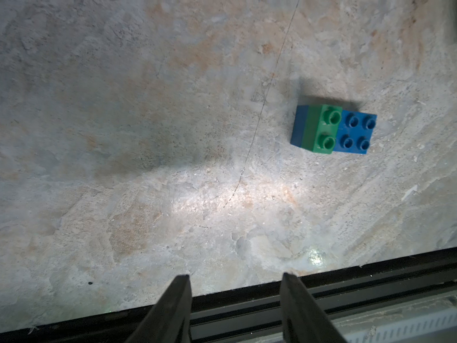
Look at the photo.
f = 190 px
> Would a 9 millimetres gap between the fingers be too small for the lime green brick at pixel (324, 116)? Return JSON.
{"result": true}
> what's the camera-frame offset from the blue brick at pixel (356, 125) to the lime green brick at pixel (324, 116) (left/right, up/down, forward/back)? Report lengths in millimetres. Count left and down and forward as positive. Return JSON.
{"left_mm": 35, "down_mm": -1, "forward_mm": -20}
